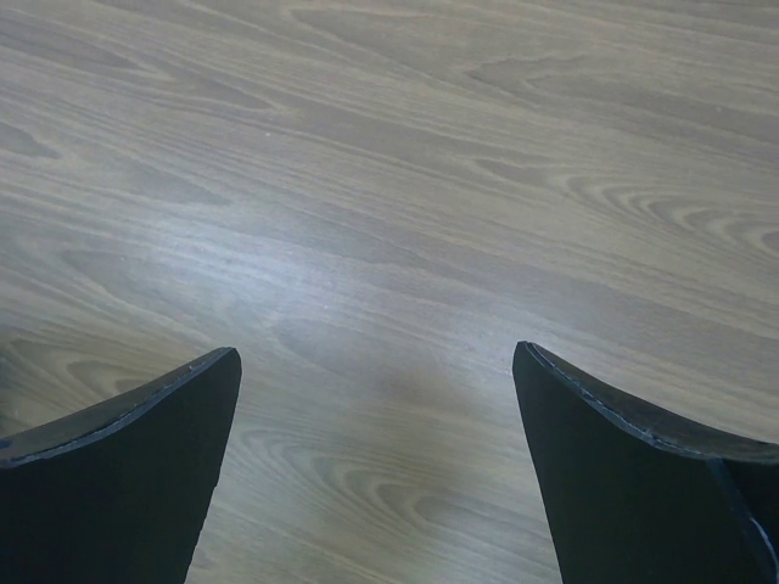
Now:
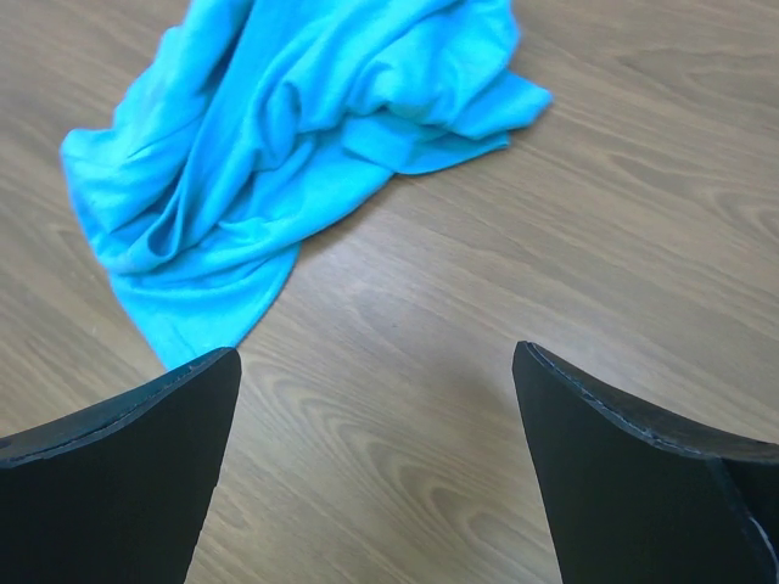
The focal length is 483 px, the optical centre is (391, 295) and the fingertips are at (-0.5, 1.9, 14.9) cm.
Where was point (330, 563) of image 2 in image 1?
[298, 577]
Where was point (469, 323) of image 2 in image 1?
[382, 331]
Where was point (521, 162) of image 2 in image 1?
[400, 177]
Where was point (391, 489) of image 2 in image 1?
[340, 496]
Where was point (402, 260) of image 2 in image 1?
[310, 286]
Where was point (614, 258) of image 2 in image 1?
[494, 250]
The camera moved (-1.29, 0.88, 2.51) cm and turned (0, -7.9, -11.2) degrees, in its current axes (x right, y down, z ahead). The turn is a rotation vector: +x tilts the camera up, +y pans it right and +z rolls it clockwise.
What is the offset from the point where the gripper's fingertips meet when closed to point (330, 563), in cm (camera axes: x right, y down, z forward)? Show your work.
Same point in image 1: (298, 577)
Lens distortion: small, but there's too little parallax to triangulate reliably
Depth: about 25.7 cm
Right of the camera: about -3.3 cm
Down from the camera: about 14.5 cm
From the fingertips = (right, down, depth) - fingertips = (-3.3, 14.5, 25.7) - (-0.5, 1.9, 14.9) = (-2.8, 12.6, 10.8) cm
Would closing now pinch that exact spot? no
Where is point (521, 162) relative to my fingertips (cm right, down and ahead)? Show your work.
Same point in image 1: (400, 177)
Lens distortion: small
Without the rotation = (400, 177) rotated by (0, 7.9, 11.2) degrees = (490, 186)
Shift in x = 490 - 521 = -31 px
Pixels from centre = 490 - 391 = 99 px
Depth = (focal length * move right - pixels from centre * move ahead) / shift = (483 * (-1.29) - 99 * 2.51) / (-31) = (-623.07 - 248.49) / (-31) = -871.56 / (-31) = 28.1 cm
Right of the camera = (x - centre x) * depth / focal length = (521 - 391) * 28.1 / 483 = 7.6 cm
Down from the camera = (y - centre y) * depth / focal length = (162 - 295) * 28.1 / 483 = -7.7 cm
From the fingertips = (right, down, depth) - fingertips = (7.6, -7.7, 28.1) - (-0.5, 1.9, 14.9) = (8.1, -9.6, 13.2) cm
Would closing now pinch that exact spot? no
